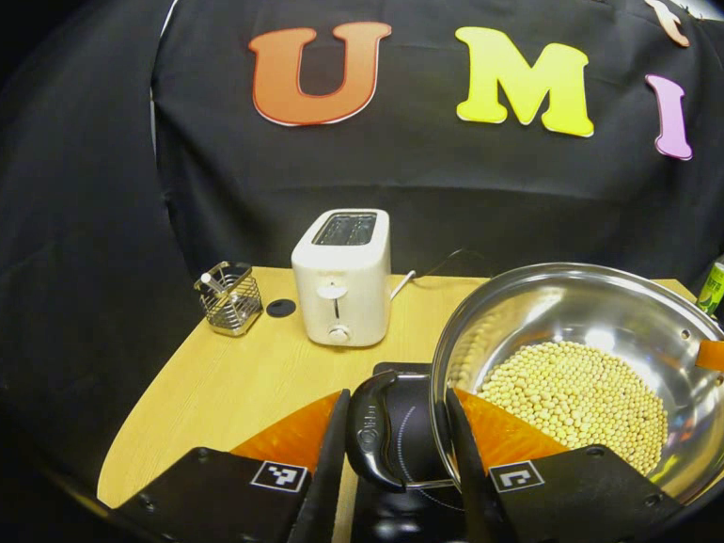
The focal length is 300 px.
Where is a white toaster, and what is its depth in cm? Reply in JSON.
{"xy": [339, 253], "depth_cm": 35.6}
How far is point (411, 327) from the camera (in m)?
0.45
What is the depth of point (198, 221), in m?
0.58
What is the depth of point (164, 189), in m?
0.51
